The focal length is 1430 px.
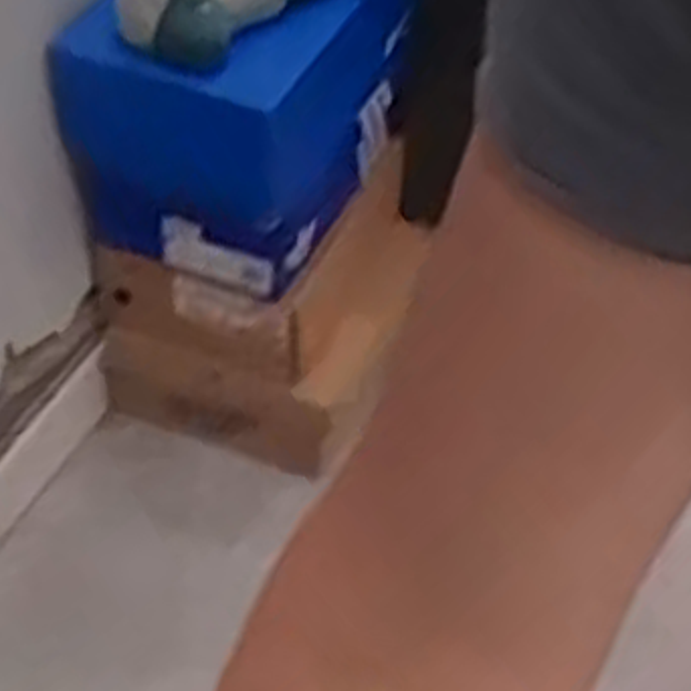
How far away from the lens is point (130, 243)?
131.3 centimetres

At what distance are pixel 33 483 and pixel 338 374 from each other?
311 mm

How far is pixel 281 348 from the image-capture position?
4.315 feet

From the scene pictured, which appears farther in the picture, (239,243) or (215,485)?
(215,485)

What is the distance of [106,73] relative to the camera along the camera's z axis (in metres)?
1.179

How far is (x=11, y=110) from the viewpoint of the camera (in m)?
1.184

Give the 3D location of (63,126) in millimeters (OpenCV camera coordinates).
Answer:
(-245, -190, 1243)

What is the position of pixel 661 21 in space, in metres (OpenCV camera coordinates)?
(0.057, -0.058, 0.263)

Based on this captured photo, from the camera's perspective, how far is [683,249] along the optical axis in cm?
27.1

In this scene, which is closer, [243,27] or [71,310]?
[243,27]

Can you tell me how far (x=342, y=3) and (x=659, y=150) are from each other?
3.201 feet

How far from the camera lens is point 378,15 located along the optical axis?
1.246m

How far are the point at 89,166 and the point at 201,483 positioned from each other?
31.9 centimetres

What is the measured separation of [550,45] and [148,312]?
1124mm

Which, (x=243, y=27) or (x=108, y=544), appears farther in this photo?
(x=108, y=544)

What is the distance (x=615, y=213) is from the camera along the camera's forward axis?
26.9cm

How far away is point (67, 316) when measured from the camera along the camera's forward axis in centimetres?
134.1

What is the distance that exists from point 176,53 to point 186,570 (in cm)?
47.3

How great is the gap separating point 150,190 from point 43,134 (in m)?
0.103

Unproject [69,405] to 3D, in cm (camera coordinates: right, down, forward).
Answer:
(-26.6, 5.7, 136.8)

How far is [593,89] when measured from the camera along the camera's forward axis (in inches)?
10.48
